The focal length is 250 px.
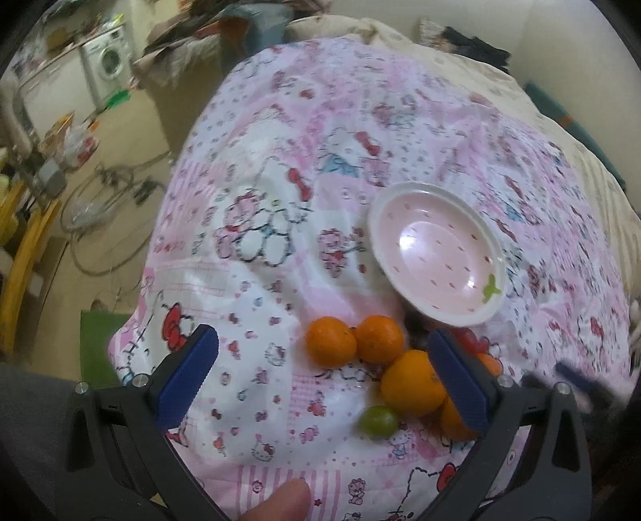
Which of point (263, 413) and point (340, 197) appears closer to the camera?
point (263, 413)

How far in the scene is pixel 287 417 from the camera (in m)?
0.163

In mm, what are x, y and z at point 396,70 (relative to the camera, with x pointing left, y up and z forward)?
(-201, 502, 501)

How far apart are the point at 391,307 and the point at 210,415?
0.632 ft

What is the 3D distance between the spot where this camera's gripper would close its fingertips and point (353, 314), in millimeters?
104

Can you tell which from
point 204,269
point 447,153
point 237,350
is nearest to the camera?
point 237,350

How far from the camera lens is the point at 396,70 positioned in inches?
19.63

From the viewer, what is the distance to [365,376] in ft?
0.667

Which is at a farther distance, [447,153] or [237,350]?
[447,153]

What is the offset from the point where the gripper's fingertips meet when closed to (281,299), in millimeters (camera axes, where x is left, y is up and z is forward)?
(36, -3, 89)

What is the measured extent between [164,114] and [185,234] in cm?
71.6

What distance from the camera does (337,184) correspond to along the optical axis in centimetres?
29.5

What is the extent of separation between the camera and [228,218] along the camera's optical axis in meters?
0.245

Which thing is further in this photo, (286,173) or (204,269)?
(286,173)

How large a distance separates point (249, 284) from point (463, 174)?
0.392 metres

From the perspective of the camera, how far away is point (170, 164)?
0.949 metres

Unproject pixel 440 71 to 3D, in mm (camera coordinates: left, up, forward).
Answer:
(-471, 742, 692)

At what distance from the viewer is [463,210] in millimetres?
311

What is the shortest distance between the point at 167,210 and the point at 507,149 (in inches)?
26.43

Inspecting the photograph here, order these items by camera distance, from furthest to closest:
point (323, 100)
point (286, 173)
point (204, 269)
point (323, 100), point (286, 173), point (204, 269)

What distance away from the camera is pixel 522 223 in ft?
1.078

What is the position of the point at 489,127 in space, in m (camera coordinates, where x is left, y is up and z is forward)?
(-0.421, 0.326, 0.452)

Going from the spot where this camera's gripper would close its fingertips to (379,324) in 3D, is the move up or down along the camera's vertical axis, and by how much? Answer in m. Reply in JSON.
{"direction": "down", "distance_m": 0.022}

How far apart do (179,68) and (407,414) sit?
0.856 meters

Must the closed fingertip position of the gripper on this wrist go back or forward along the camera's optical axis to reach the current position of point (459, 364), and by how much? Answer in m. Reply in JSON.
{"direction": "back", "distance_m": 0.056}

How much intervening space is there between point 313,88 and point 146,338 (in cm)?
48.1

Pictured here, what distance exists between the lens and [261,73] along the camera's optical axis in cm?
34.0
